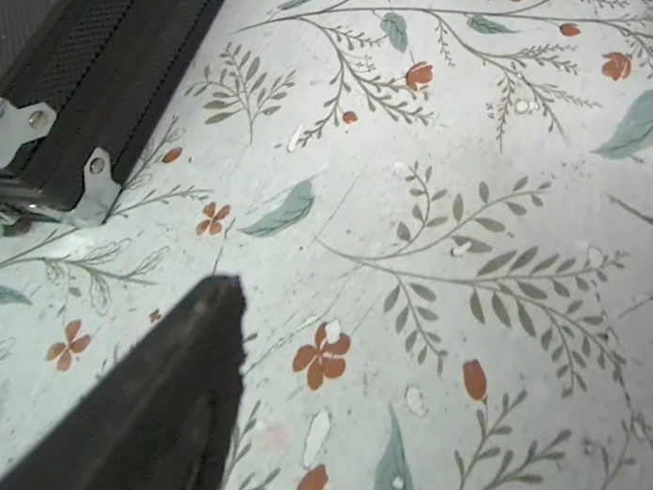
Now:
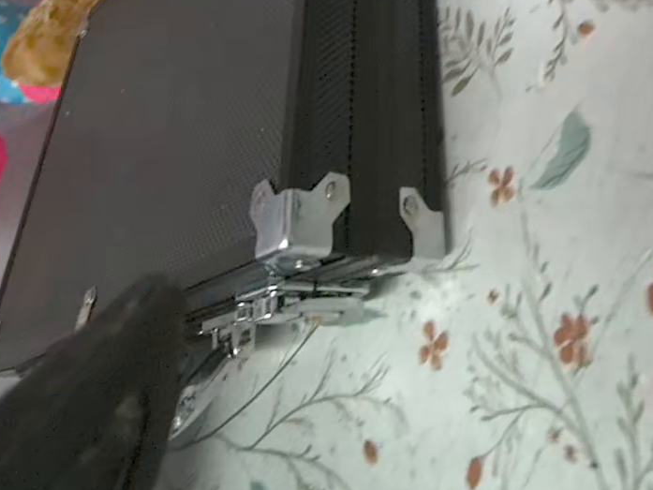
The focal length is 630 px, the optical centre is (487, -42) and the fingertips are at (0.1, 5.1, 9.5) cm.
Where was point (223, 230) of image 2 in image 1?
out of view
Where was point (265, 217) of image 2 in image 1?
out of view
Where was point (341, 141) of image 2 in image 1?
[68, 83]
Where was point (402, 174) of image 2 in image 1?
[105, 137]
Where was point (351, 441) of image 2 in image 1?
out of view
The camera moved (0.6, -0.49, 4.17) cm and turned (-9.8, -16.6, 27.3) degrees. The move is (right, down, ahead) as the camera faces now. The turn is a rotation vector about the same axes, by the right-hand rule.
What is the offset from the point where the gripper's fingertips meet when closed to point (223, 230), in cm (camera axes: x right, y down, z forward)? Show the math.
Same point in image 1: out of view, so can't triangulate
Depth by eye ≈ 20.7 cm
Right of the camera ≈ -8.7 cm
Down from the camera ≈ 8.4 cm
From the fingertips = (right, down, depth) - fingertips = (-8.7, 8.4, 20.7) - (0.1, 5.1, 9.5) = (-8.8, 3.3, 11.2) cm
Is that point where the fingertips would close? no
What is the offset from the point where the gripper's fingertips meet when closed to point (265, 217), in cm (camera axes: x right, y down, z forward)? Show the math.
Same point in image 1: out of view, so can't triangulate
Depth by eye ≈ 19.2 cm
Right of the camera ≈ -6.8 cm
Down from the camera ≈ 7.4 cm
From the fingertips = (right, down, depth) - fingertips = (-6.8, 7.4, 19.2) - (0.1, 5.1, 9.5) = (-6.9, 2.3, 9.7) cm
Is that point where the fingertips would close? no
